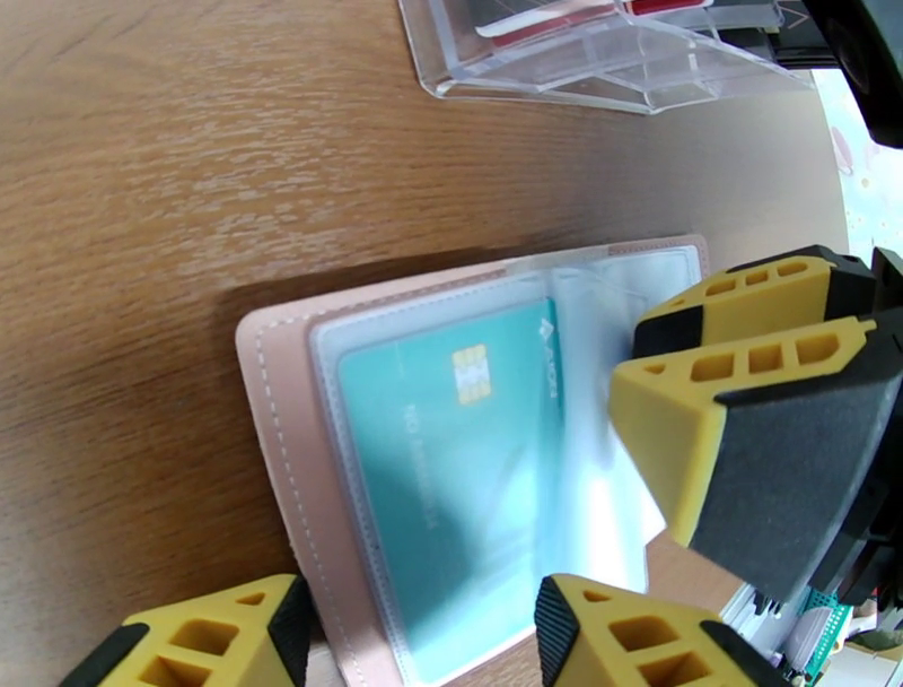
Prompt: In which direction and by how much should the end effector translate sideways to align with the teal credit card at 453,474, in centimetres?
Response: right 0.3

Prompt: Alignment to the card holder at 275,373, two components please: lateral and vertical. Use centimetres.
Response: left 2.9, up 4.5

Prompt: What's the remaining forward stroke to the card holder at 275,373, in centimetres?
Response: 1.2

